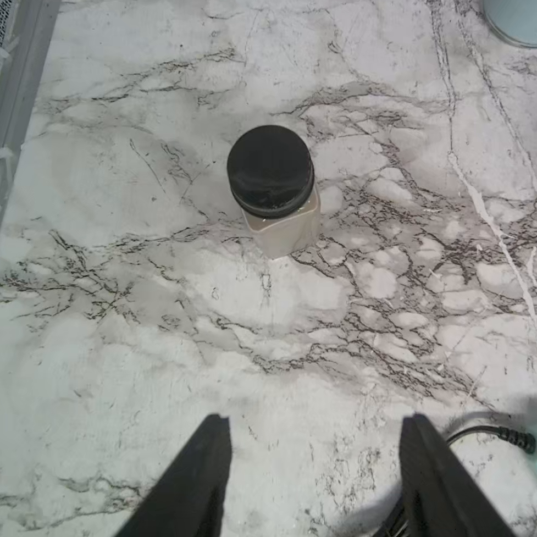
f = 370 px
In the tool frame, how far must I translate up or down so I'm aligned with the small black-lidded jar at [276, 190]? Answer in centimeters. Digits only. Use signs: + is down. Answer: -2.2
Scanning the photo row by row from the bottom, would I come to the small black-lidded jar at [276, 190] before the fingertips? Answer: no
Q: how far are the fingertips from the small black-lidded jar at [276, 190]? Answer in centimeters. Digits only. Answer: 10.5
